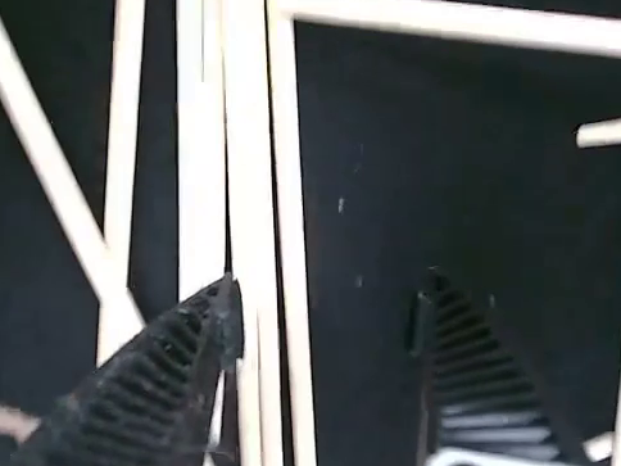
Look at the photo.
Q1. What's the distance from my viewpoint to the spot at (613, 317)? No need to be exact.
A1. 7 inches

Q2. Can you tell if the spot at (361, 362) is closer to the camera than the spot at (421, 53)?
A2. No

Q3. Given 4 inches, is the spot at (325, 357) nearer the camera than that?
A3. No

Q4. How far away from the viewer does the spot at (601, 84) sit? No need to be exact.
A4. 6 inches

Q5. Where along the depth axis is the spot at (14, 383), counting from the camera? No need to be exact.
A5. 6 inches

